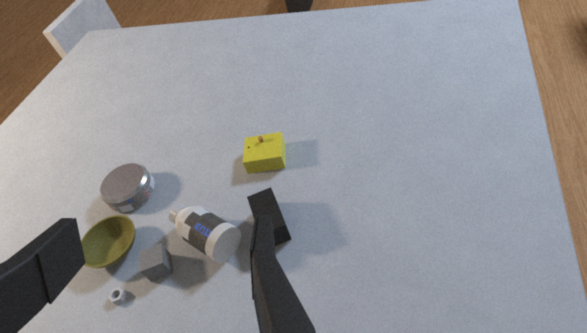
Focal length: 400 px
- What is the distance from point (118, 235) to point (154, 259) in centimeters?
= 11.9
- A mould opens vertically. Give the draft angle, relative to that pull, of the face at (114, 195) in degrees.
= 90
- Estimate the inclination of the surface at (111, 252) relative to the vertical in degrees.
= 90
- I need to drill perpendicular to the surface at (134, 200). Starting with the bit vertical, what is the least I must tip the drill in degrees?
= 90
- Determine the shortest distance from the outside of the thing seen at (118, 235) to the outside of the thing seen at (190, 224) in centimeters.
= 5.5
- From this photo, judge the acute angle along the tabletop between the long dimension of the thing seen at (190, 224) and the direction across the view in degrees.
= 36
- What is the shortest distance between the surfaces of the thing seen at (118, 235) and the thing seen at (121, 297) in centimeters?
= 3.5
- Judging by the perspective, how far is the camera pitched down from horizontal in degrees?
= 47
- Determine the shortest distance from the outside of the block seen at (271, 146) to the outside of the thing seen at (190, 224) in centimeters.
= 9.8
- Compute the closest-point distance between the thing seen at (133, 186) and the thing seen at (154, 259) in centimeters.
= 11.3
